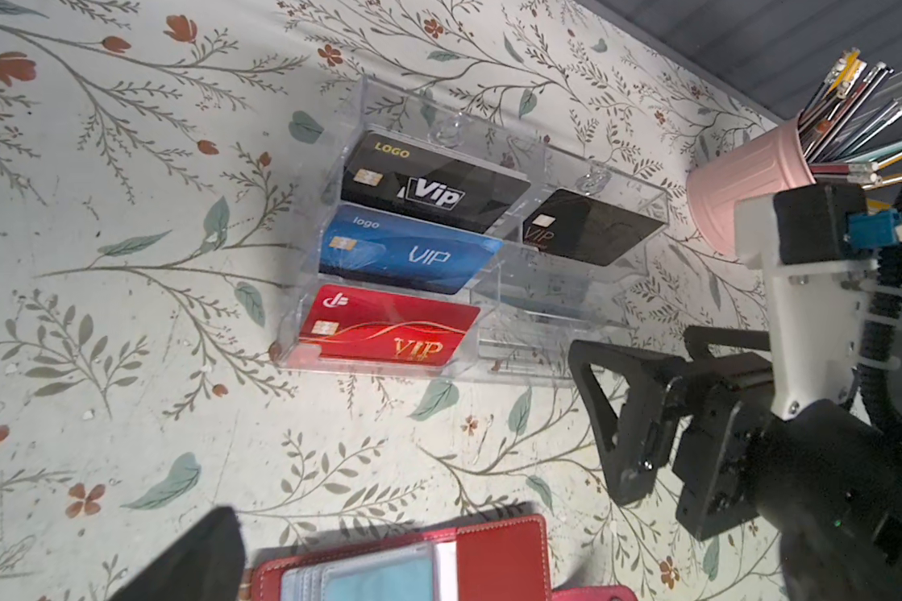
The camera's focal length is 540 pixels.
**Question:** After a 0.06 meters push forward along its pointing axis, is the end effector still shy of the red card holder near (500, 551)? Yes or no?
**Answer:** yes

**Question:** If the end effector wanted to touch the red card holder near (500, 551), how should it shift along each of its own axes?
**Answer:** left by 0.002 meters, down by 0.196 meters, forward by 0.130 meters

